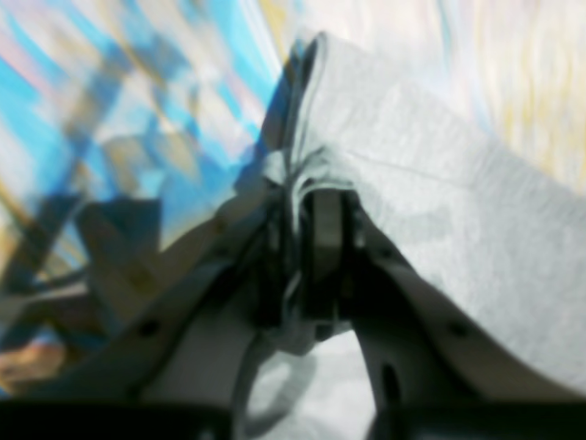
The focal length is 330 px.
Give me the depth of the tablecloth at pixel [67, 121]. Approx. 11.3 cm.
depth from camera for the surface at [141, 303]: Approx. 12.4 cm.
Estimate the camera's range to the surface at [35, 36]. Approx. 10.8 cm.
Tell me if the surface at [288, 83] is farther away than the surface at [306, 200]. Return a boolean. True
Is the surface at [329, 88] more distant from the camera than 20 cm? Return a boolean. False
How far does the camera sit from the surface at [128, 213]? Approx. 12.0 cm.
